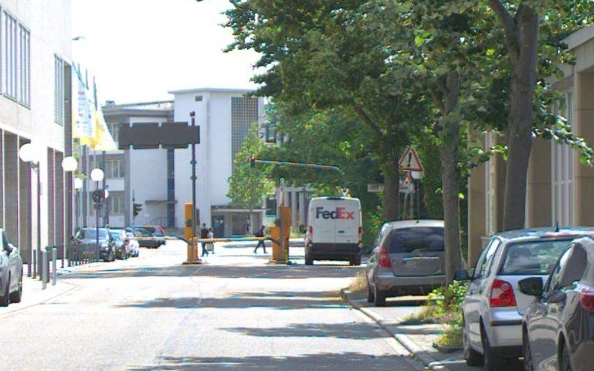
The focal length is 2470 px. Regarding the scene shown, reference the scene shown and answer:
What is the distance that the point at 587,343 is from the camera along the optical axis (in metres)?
19.0

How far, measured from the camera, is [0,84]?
7723 cm

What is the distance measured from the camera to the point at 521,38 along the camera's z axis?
30834 millimetres

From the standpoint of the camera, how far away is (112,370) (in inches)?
1021

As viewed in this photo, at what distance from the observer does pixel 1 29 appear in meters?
77.8
